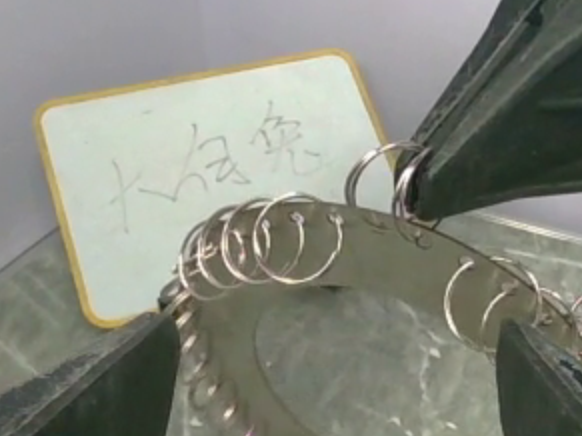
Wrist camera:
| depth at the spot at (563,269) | 69.8 cm. |
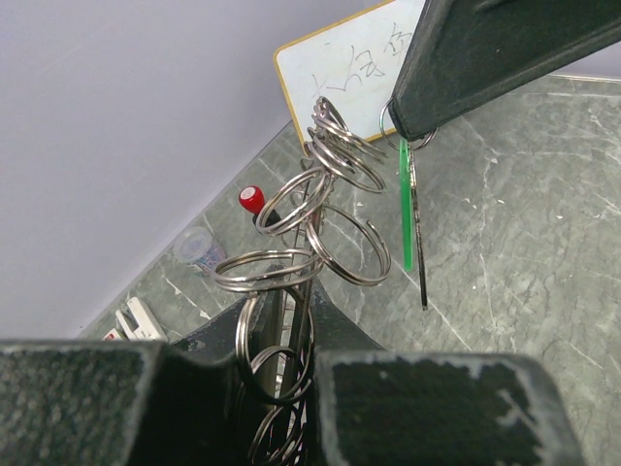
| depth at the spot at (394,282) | 46.4 cm. |
